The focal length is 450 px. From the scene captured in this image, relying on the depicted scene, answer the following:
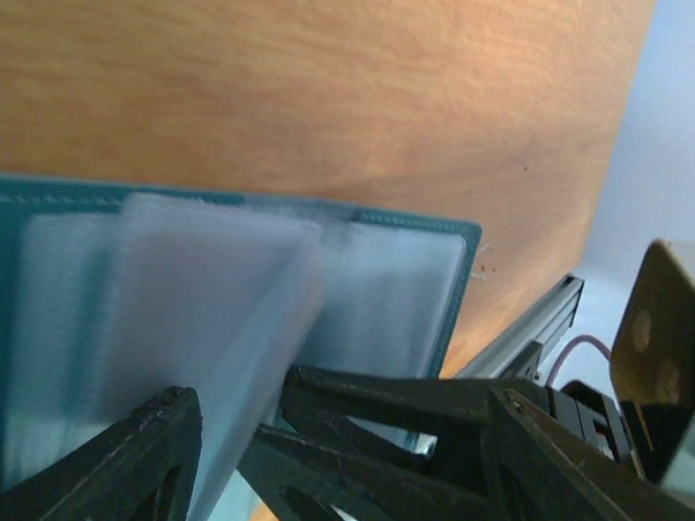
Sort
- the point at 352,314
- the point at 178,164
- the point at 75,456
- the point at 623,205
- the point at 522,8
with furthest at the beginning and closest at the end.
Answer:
the point at 623,205
the point at 522,8
the point at 352,314
the point at 178,164
the point at 75,456

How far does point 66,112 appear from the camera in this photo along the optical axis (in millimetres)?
76

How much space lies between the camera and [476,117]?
0.675ft

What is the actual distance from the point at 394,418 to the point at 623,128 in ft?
1.81

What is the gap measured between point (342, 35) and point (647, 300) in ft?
0.34

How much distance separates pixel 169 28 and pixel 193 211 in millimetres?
38

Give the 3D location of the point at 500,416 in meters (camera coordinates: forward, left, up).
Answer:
(0.091, -0.030, -0.031)

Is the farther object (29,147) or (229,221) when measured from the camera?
(229,221)

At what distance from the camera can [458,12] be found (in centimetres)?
16.7

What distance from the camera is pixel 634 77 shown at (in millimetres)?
491

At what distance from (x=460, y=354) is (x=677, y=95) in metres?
0.44

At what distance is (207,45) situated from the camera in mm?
92

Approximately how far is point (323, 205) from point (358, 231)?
0.02 m

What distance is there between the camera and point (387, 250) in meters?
0.17

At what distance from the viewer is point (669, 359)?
0.10 m

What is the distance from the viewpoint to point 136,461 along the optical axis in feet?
0.23

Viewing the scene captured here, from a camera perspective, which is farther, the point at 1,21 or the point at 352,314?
the point at 352,314

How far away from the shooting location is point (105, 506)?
0.208 feet

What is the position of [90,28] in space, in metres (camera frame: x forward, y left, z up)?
(0.075, 0.044, 0.040)

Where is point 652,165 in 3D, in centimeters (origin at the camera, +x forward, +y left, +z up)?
(53.3, -35.9, 11.2)

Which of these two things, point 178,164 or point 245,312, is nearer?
point 178,164

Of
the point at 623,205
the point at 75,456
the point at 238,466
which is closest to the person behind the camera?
the point at 75,456

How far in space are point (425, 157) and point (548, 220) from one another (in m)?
0.23
